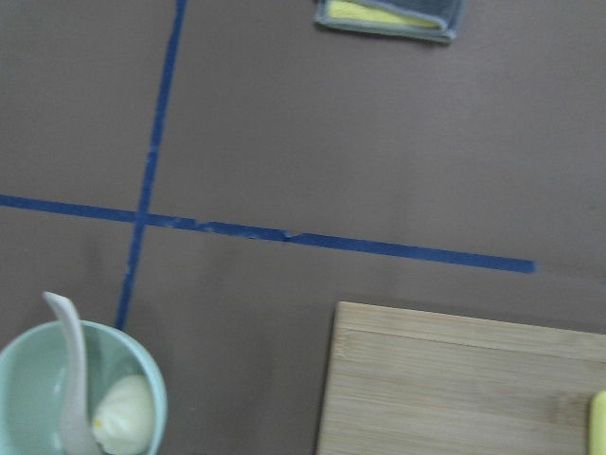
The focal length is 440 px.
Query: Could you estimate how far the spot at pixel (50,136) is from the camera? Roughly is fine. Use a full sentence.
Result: In this image, the depth of the spot at pixel (50,136) is roughly 0.40 metres.
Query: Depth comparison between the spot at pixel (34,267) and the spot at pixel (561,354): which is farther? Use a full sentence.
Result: When the spot at pixel (34,267) and the spot at pixel (561,354) are compared by camera distance, the farther is the spot at pixel (34,267).
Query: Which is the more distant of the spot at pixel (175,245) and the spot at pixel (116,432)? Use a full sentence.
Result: Measured from the camera, the farther of the spot at pixel (175,245) and the spot at pixel (116,432) is the spot at pixel (175,245).
